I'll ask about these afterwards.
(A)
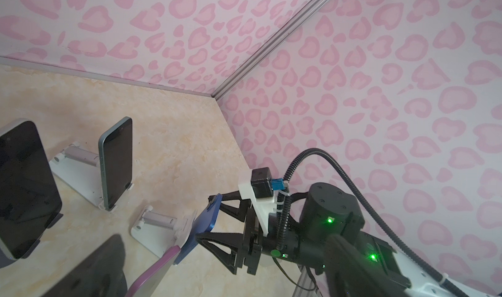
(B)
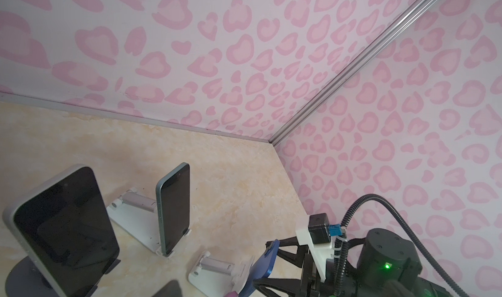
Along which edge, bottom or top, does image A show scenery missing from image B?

bottom

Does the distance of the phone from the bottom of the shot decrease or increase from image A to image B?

decrease

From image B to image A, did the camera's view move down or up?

down

